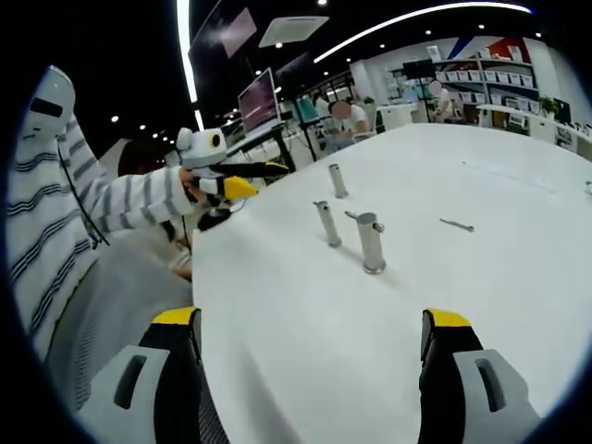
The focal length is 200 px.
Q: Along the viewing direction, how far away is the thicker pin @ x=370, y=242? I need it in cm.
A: Looks like 17.7 centimeters.
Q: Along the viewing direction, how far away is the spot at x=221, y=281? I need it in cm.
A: Looks like 27.4 centimeters.
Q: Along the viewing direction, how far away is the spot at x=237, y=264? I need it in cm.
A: Looks like 30.1 centimeters.
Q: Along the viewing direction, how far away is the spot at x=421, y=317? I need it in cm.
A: Looks like 13.3 centimeters.
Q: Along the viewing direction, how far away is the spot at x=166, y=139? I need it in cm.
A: Looks like 411.6 centimeters.
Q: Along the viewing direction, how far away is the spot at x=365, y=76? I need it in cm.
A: Looks like 430.5 centimeters.
